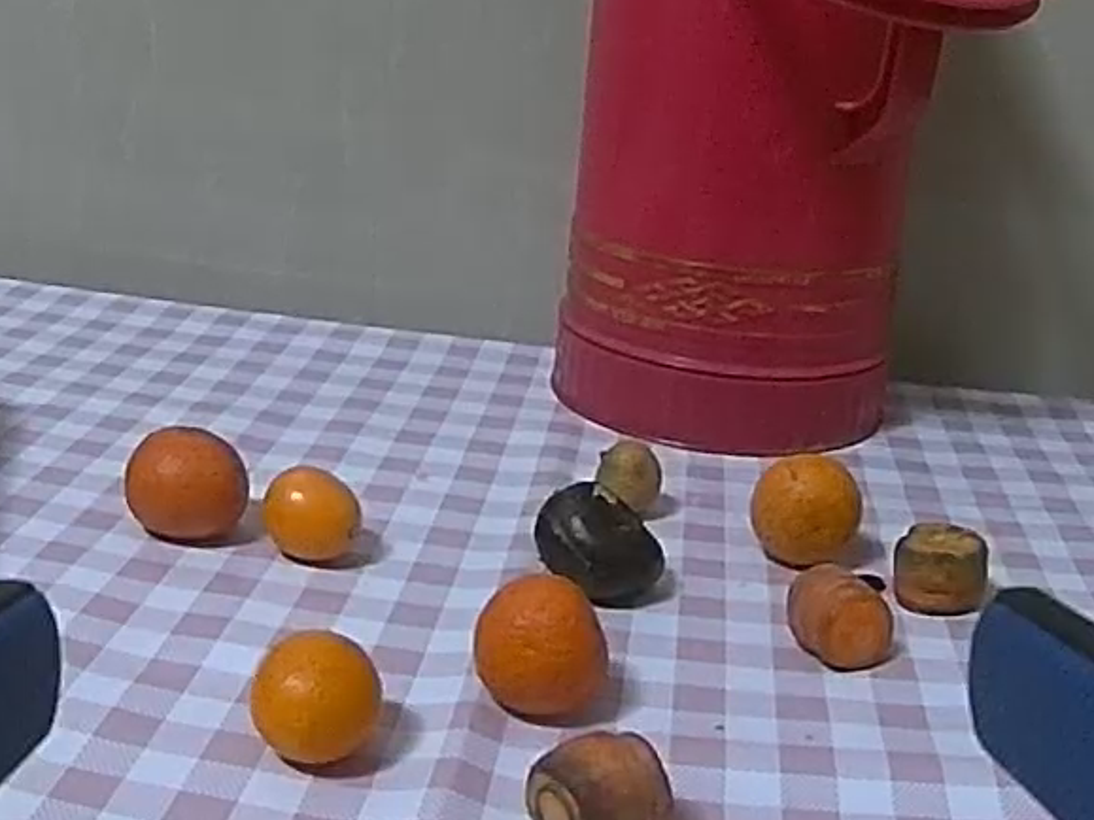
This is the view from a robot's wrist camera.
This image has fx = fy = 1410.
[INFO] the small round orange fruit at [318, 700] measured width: 3.3 cm.
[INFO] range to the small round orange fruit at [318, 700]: 33.1 cm.
